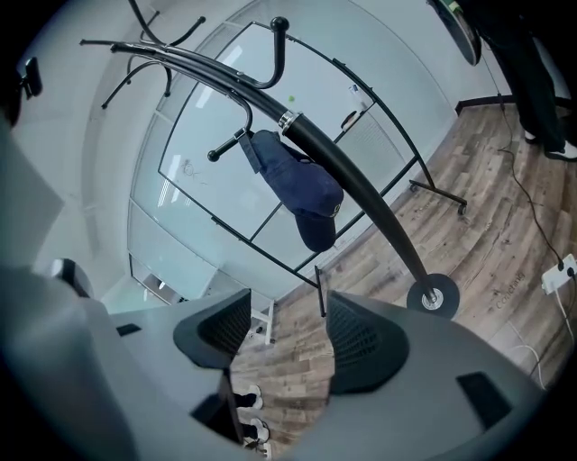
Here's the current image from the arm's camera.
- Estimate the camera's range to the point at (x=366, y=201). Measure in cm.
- 23.7 cm.
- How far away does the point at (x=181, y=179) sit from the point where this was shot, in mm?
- 727 mm.
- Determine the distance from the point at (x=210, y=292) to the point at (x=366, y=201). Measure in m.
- 1.446 m.
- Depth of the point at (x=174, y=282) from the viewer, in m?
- 1.617 m.
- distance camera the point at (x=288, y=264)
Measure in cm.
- 134.3 cm.
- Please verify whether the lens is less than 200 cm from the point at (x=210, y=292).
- Yes.
